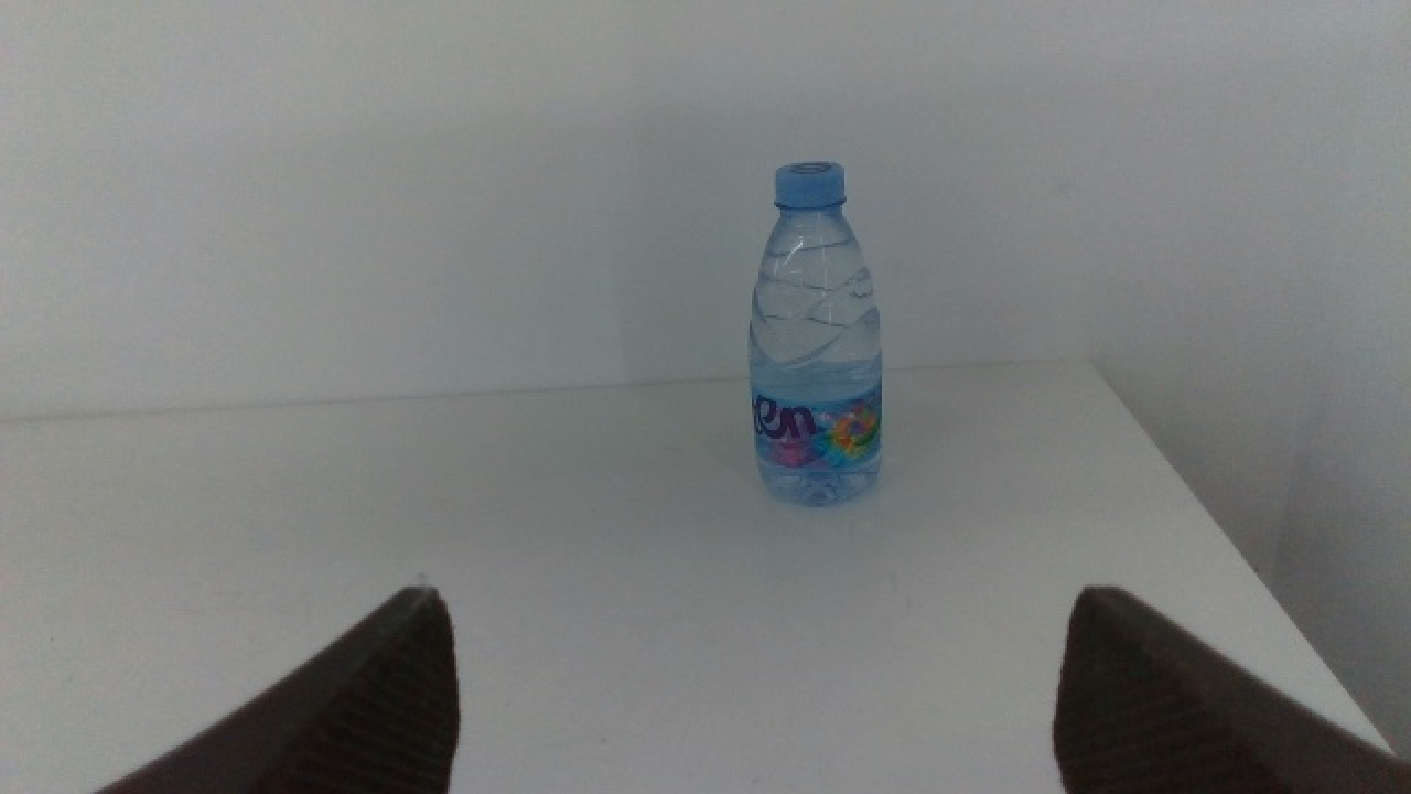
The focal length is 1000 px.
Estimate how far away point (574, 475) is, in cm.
56.2
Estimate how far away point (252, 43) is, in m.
0.57
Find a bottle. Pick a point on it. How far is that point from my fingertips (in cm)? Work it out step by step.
Where the fingertips would meet: pixel (760, 662), depth ≈ 11.9 cm
Bottle: pixel (816, 323), depth ≈ 46.5 cm
Ahead = object depth - fingertip depth = 46.5 - 11.9 = 34.6 cm
Right of the fingertips ≈ 4.5 cm
Down from the fingertips ≈ -6.6 cm
Total distance = √(ahead² + right² + down²) = √(34.6² + 4.5² + (-6.6)²) = 35.5 cm
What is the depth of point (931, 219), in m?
0.61
